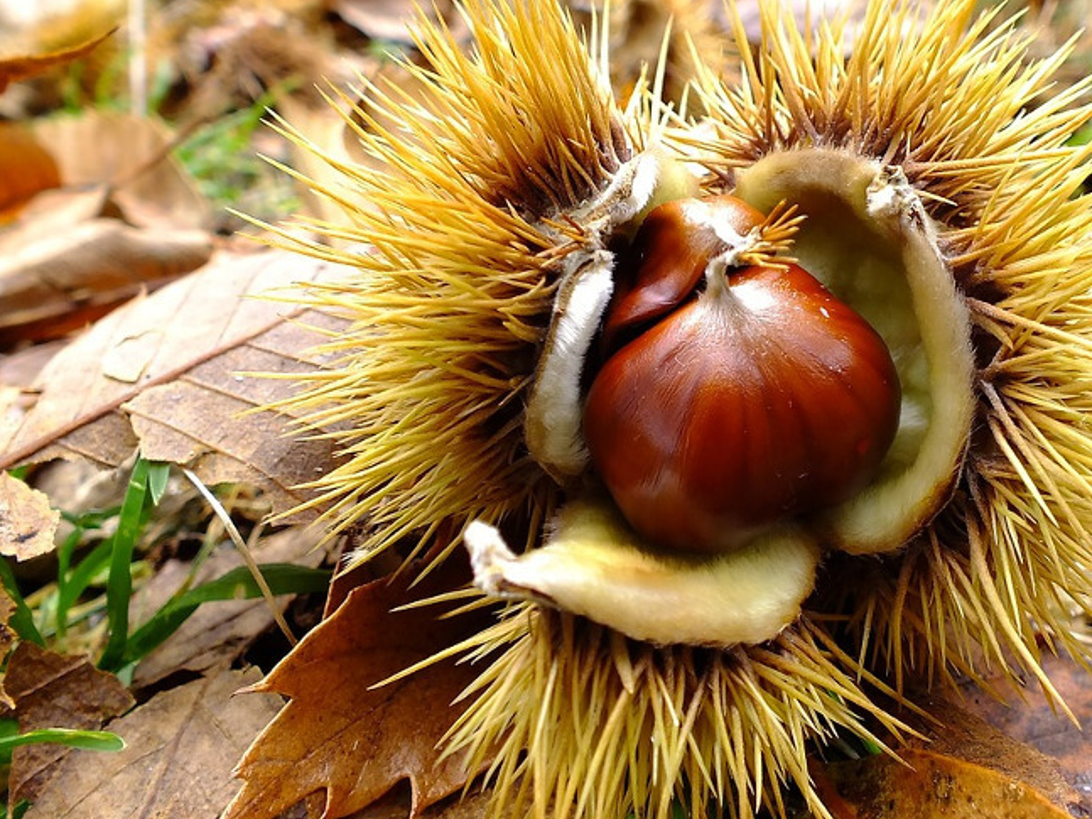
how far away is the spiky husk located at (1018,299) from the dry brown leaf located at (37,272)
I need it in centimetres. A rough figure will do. Best guess: 13 cm.
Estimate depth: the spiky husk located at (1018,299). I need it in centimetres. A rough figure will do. The camera is 10 cm from the spiky husk located at (1018,299).
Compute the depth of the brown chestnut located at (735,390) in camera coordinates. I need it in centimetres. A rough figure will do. I'd say 10 cm.
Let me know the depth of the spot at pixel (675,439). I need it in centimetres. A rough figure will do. Somewhere near 10 cm.
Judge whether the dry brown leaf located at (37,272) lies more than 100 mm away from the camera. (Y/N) Y
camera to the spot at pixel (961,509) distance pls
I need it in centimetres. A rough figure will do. It's 10 cm away.
